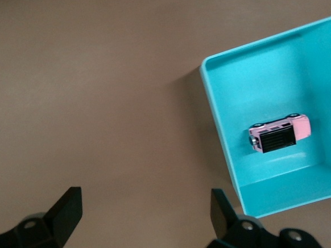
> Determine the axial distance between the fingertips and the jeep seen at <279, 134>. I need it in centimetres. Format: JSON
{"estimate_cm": 27.1}
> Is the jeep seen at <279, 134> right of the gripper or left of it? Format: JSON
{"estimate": "right"}
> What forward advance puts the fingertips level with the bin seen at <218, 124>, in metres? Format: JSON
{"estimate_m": 0.268}
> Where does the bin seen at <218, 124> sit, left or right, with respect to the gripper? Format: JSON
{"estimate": "right"}
